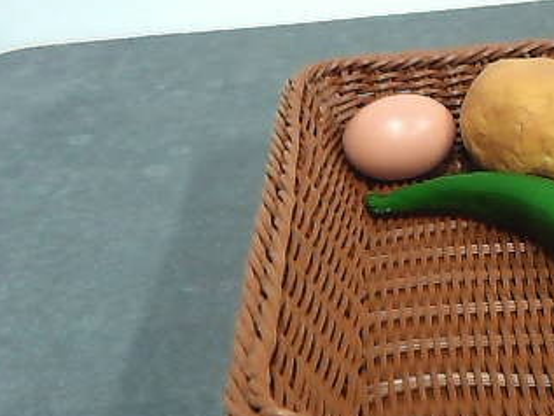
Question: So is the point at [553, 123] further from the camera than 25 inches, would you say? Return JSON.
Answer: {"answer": false}

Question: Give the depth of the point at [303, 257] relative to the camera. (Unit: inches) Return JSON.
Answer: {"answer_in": 11.5}

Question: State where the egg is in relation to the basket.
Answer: The egg is in the basket.

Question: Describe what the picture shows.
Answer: A brown woven basket on a grey surface holds a pinkish-brown egg, a curved green item that looks like a pepper or banana, and a rounded yellow-brown item.

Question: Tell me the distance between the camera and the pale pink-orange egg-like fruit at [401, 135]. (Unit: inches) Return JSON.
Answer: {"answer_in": 15.5}

